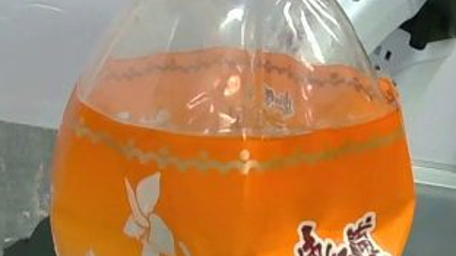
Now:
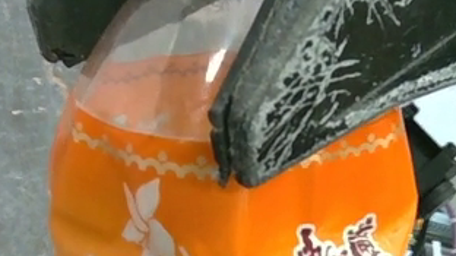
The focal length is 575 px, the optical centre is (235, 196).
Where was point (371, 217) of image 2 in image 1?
moved
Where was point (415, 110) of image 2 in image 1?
hidden
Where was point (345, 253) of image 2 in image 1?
moved
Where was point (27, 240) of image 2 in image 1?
out of view
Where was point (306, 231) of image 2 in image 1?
moved
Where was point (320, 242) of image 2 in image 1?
moved
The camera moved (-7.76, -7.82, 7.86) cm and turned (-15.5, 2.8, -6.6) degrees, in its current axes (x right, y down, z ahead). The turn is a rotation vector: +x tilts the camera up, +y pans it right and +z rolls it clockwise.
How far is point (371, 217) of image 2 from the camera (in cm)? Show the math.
Match in image 1: it moved, so can't triangulate
Depth by eye ≈ 9.2 cm
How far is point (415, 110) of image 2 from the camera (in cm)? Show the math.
Match in image 1: hidden, so can't triangulate
Depth by eye ≈ 45.7 cm
